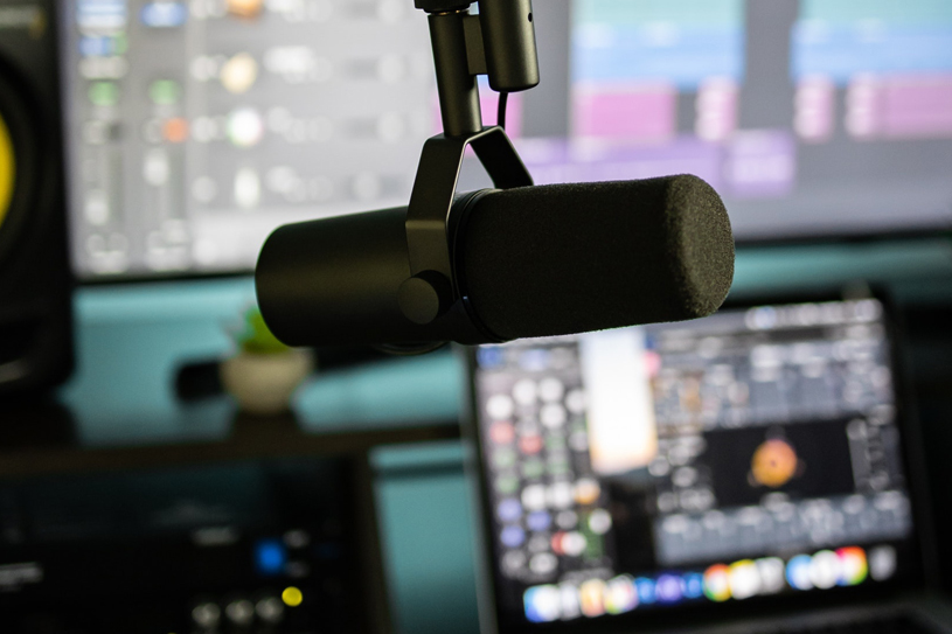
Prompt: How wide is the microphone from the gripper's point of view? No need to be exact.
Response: Approximately 5 cm.

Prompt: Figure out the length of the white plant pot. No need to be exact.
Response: 6 cm end to end.

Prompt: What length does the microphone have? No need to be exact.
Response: I'd say 17 cm.

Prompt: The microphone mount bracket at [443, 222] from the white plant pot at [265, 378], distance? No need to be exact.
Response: Just about 50 cm.

